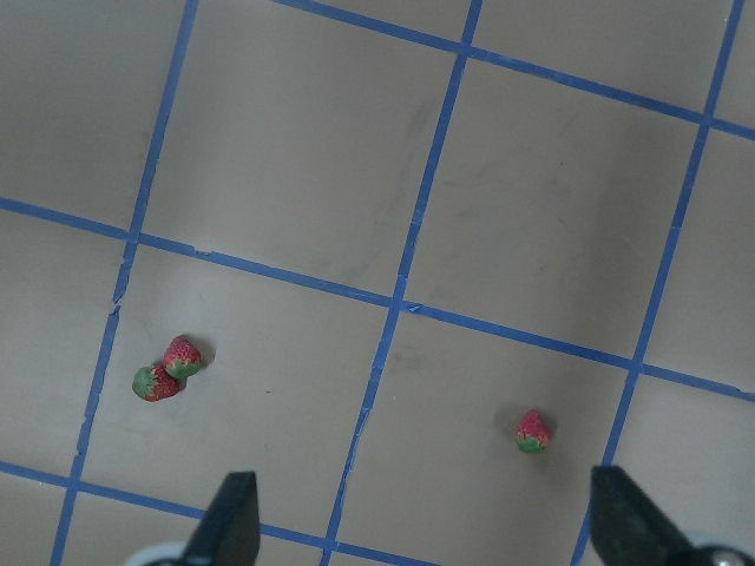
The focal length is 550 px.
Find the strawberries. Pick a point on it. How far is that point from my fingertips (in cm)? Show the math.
Where the fingertips would meet: at (420, 482), depth ≈ 16.0 cm
Strawberries: at (533, 430), depth ≈ 49.6 cm
Ahead = object depth - fingertip depth = 49.6 - 16.0 = 33.6 cm
Right of the fingertips ≈ 12.8 cm
Down from the fingertips ≈ 7.4 cm
Total distance = √(ahead² + right² + down²) = √(33.6² + 12.8² + 7.4²) = 36.7 cm
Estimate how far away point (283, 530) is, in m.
0.52
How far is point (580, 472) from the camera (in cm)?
52.7
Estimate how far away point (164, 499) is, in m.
0.51
